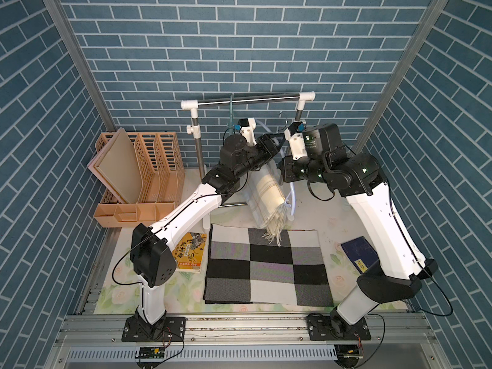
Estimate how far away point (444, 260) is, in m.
0.701
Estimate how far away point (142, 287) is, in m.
0.549
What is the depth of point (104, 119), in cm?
100.0
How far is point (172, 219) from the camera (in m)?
0.507
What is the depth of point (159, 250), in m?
0.456
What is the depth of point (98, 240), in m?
0.966
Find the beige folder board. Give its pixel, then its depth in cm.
(117, 162), 94.9 cm
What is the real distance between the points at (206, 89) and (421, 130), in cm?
80.3
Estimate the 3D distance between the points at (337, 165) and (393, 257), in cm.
19.9
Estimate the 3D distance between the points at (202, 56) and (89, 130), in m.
0.536
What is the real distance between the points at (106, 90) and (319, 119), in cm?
93.6
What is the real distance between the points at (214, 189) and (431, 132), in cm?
75.3
